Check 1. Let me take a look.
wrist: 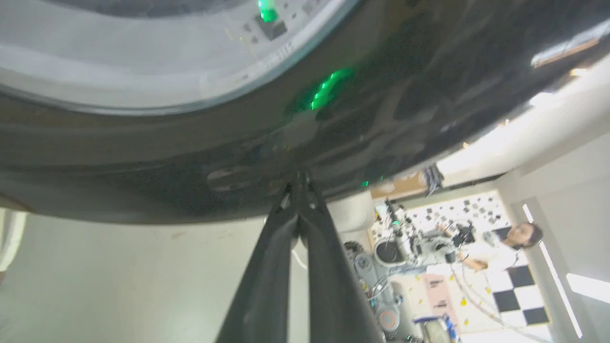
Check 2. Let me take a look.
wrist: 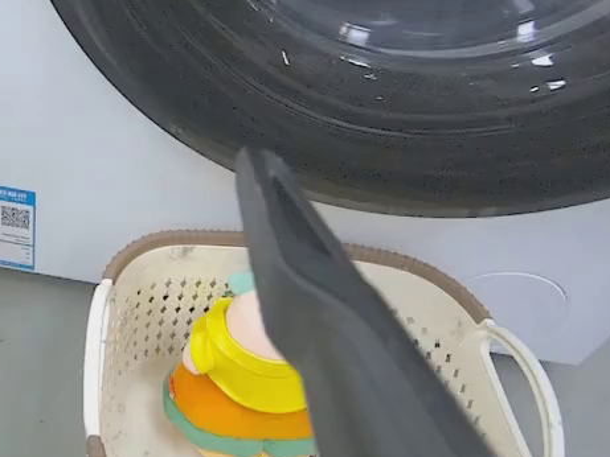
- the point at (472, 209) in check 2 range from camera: 49.1 centimetres
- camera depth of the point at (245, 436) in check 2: 54.1 centimetres
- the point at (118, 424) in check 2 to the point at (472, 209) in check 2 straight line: 32.7 centimetres
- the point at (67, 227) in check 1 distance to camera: 40.3 centimetres
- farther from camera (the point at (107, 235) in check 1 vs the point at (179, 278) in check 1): the point at (179, 278) in check 1
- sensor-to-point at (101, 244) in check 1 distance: 44.9 centimetres
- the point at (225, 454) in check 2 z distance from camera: 55.0 centimetres
